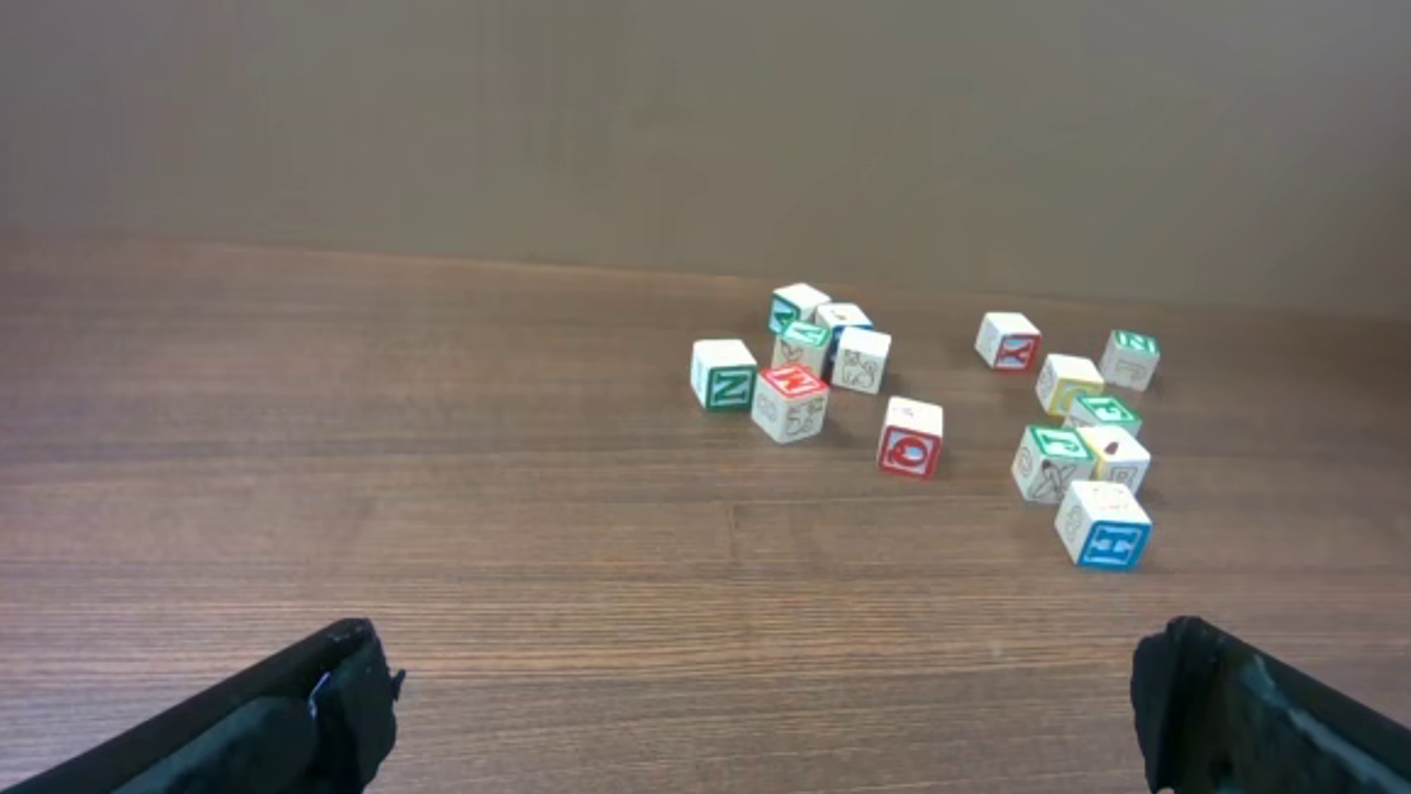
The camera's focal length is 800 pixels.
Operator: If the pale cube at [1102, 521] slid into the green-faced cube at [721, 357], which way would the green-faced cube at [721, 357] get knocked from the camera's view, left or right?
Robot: Left.
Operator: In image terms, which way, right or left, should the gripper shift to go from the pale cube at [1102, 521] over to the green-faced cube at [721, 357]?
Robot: Left.
